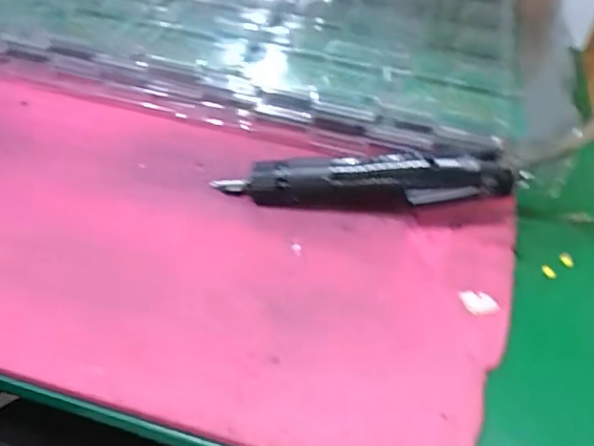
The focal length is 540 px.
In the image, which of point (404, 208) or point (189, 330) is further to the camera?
point (404, 208)

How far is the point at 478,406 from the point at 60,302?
27.5cm

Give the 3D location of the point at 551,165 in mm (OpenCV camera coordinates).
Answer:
(193, -44, 414)

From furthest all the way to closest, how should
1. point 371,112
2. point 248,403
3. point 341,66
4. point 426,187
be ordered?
1. point 341,66
2. point 371,112
3. point 426,187
4. point 248,403

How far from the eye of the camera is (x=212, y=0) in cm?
58.4

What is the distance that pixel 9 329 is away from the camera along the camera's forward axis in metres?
0.34

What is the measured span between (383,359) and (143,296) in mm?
164

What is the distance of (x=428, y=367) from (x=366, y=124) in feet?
0.68

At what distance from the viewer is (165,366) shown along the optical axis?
0.33 m

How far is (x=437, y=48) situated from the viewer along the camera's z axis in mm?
535

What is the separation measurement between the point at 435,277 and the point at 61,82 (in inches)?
15.52

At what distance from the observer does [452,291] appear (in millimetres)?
377

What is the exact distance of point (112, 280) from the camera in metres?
0.38

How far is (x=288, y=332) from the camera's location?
1.161 feet

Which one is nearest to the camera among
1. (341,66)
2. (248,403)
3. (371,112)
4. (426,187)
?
(248,403)

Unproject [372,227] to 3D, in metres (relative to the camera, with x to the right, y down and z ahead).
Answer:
(0.058, 0.003, 0.415)

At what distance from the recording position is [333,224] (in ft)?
1.37

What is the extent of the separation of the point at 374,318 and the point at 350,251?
55 millimetres

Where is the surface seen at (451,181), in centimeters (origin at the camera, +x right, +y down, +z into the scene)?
(11.3, -3.0, 39.7)

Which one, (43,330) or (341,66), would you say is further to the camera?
(341,66)

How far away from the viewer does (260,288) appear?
0.37 m

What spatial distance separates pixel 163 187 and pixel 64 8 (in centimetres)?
24.9

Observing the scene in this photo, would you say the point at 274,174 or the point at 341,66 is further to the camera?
the point at 341,66
